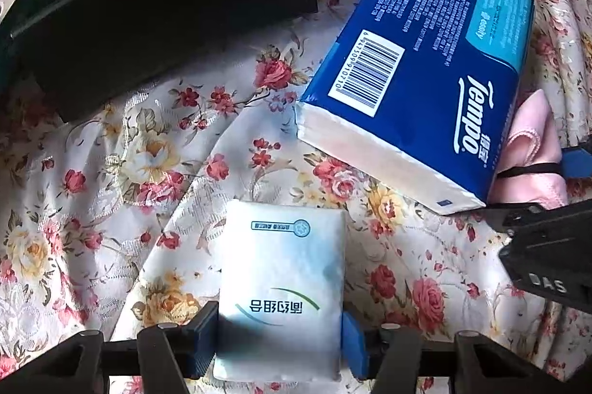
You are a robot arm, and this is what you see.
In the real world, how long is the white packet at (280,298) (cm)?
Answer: 7.0 cm.
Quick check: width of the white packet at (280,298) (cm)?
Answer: 4.8 cm.
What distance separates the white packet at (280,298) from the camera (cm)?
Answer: 13.6 cm.
